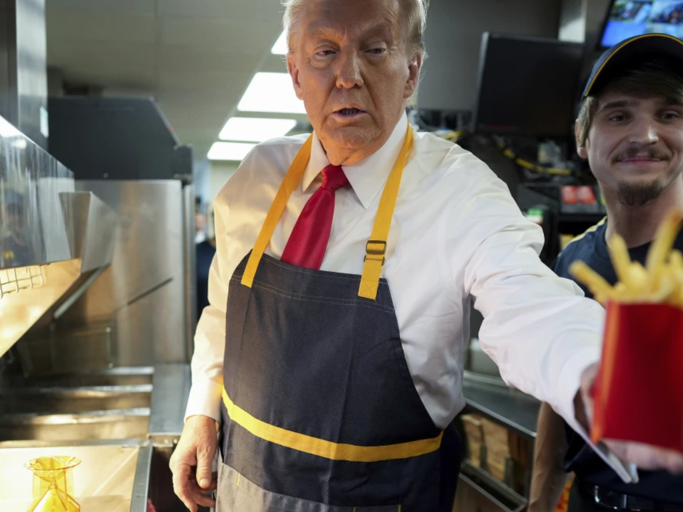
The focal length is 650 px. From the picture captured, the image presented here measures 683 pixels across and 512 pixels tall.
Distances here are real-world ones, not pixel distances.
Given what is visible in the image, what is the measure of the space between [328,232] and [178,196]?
6.87 ft

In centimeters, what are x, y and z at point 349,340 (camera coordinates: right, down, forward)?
(1, 15, 115)

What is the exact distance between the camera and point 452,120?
3.37 metres

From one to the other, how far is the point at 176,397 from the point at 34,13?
1.46 m

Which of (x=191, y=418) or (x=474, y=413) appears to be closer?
(x=191, y=418)

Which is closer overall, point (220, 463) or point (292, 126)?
point (220, 463)

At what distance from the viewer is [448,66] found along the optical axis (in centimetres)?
350

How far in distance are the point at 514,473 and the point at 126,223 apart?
2105 millimetres

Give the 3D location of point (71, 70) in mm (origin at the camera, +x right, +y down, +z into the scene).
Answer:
(-2176, -1499, 5211)

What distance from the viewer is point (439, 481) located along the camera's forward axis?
124 cm

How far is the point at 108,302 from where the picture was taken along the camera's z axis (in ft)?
10.3

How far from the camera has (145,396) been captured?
107 inches

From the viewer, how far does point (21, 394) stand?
2.69 meters

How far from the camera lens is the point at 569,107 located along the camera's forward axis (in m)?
3.18

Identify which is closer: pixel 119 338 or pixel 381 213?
pixel 381 213

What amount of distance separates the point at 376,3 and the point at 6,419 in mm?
2012

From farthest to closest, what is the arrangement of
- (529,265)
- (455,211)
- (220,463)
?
(220,463) → (455,211) → (529,265)

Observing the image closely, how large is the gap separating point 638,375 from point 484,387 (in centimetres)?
271

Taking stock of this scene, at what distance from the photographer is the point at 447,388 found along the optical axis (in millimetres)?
1190

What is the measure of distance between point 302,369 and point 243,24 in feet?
12.4

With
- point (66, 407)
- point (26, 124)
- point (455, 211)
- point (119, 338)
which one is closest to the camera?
point (455, 211)

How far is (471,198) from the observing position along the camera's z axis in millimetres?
1132

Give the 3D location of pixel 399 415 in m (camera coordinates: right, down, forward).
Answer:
(0.10, 0.28, 1.16)
